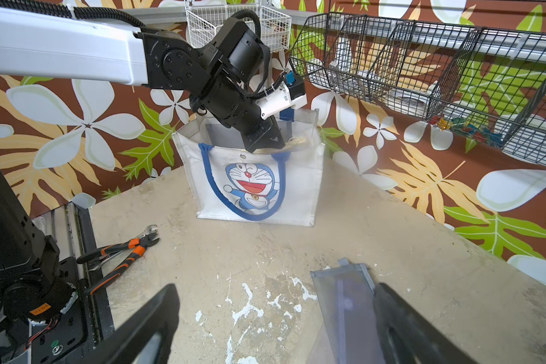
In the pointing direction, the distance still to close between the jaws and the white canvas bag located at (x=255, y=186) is 36.5cm.
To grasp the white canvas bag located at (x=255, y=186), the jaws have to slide left.
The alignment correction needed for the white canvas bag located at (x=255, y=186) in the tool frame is 4.9cm left and 15.3cm down.
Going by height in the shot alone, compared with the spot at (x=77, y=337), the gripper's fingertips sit higher.
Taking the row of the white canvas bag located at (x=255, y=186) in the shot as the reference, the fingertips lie below it.
